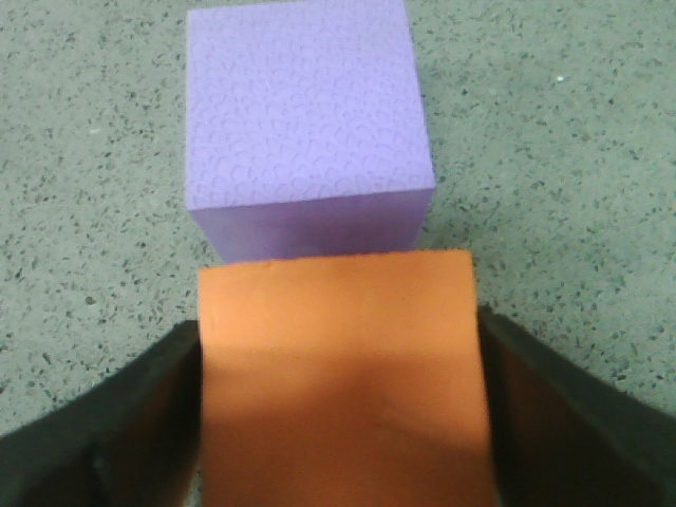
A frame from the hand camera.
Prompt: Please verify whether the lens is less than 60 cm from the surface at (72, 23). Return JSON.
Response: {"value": true}

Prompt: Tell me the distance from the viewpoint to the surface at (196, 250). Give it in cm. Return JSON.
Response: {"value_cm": 18.4}

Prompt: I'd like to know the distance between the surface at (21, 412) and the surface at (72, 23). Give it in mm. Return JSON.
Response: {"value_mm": 158}

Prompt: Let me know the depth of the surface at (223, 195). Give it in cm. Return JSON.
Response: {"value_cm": 12.5}

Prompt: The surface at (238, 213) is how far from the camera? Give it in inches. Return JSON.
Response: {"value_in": 5.0}

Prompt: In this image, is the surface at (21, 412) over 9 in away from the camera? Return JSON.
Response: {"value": false}

